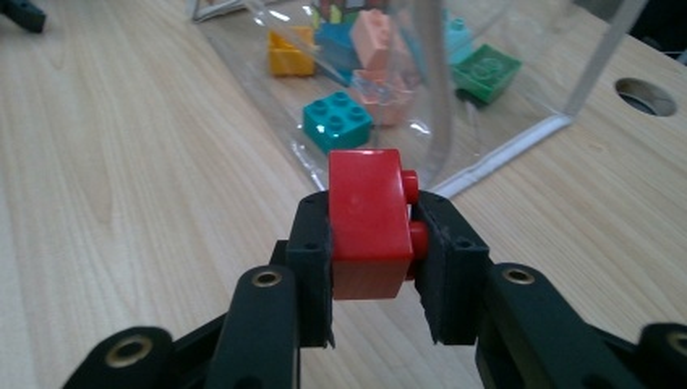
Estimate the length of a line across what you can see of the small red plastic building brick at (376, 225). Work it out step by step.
True size: about 4.0 cm
Endpoints: (372, 150), (381, 297)
Apparent size = sqrt((381 - 372)^2 + (297 - 150)^2) = 147 px
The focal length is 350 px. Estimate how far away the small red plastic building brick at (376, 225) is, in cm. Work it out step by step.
Distance = focal length * true size / apparent size = 350 * 4.0 / 147 = 9.5 cm
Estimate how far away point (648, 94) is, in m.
0.31
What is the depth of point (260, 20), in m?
0.28
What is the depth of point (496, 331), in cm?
6.7
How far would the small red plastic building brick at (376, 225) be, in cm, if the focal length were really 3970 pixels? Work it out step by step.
Distance = focal length * true size / apparent size = 3970 * 4.0 / 147 = 108.0 cm
